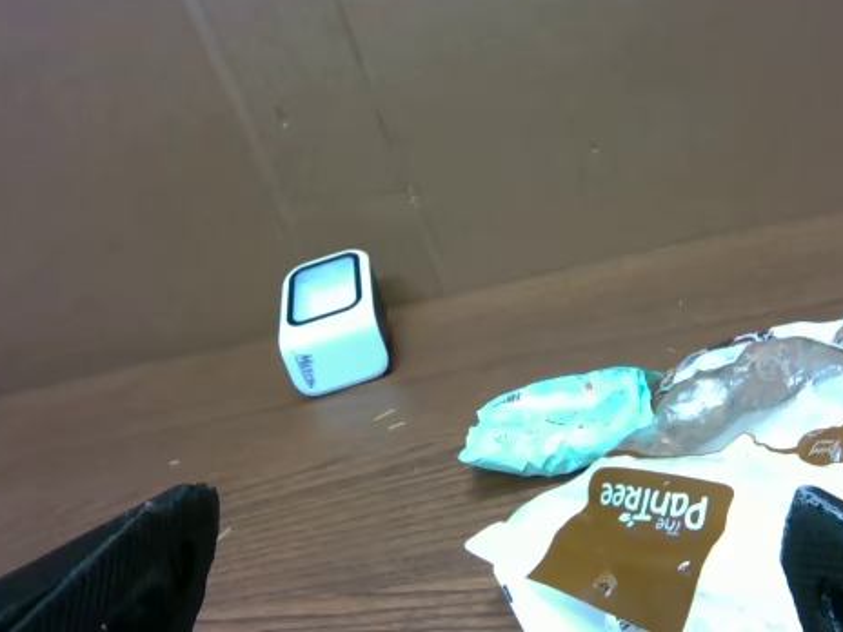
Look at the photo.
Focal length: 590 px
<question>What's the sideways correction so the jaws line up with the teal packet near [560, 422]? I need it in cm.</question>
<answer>The TCP must translate sideways to align with the teal packet near [560, 422], by 3.9 cm right.</answer>
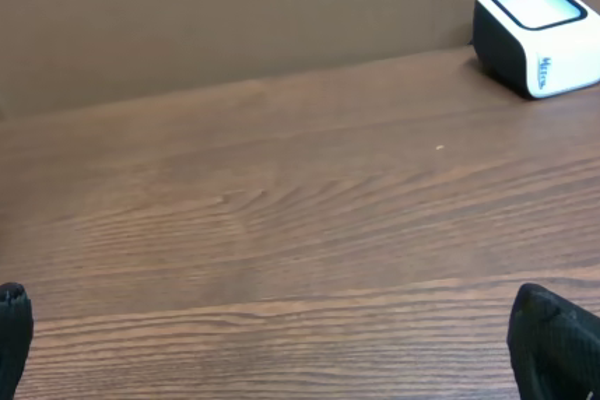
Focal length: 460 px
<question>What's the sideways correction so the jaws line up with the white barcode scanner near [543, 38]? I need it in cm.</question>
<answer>The TCP must translate sideways to align with the white barcode scanner near [543, 38], by 26.5 cm right.</answer>
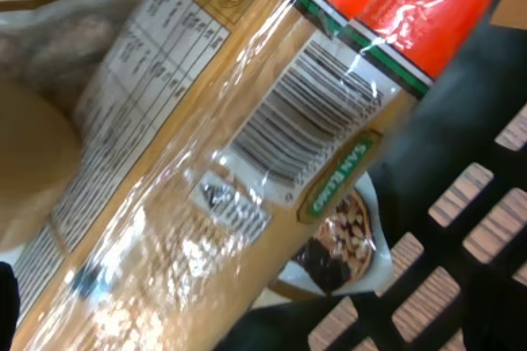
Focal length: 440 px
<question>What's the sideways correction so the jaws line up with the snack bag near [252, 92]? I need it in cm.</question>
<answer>The TCP must translate sideways to align with the snack bag near [252, 92], by 0.5 cm right.</answer>
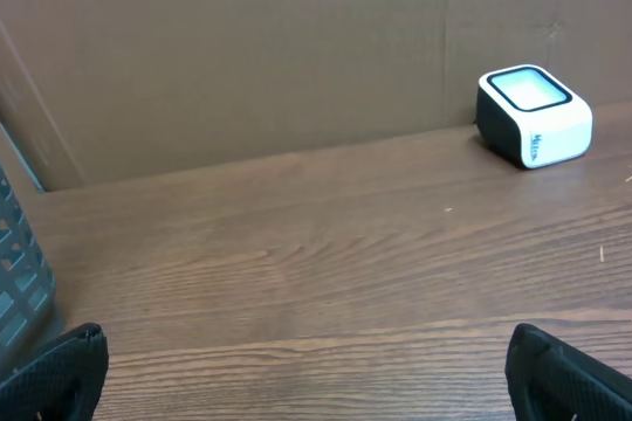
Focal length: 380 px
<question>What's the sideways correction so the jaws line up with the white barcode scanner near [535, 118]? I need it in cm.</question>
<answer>The TCP must translate sideways to align with the white barcode scanner near [535, 118], by 26.5 cm right.</answer>
